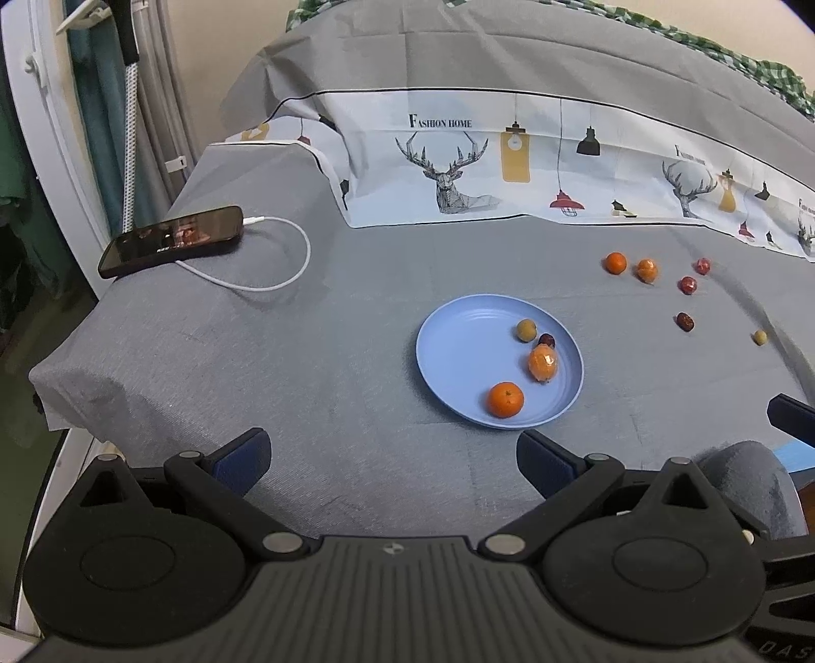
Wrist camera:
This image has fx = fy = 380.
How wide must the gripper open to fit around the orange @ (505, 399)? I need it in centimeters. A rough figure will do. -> 4 centimetres
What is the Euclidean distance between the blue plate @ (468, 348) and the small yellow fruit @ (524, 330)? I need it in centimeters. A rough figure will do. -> 8 centimetres
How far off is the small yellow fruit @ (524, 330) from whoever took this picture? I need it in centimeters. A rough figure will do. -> 45 centimetres
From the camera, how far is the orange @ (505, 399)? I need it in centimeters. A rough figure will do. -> 37 centimetres
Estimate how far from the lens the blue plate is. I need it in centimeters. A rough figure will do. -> 45 centimetres
